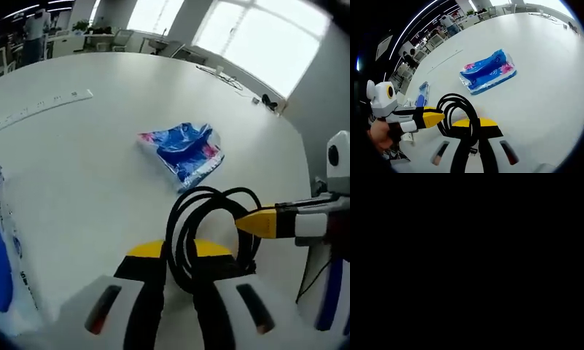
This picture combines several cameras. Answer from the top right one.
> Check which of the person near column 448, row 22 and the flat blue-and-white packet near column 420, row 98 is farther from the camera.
person
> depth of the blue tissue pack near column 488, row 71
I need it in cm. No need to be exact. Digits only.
19
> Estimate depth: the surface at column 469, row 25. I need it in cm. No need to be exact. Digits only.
226
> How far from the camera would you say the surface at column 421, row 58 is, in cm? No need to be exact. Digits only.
230
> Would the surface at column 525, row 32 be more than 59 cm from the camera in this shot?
no
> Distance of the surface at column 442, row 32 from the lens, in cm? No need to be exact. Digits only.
217
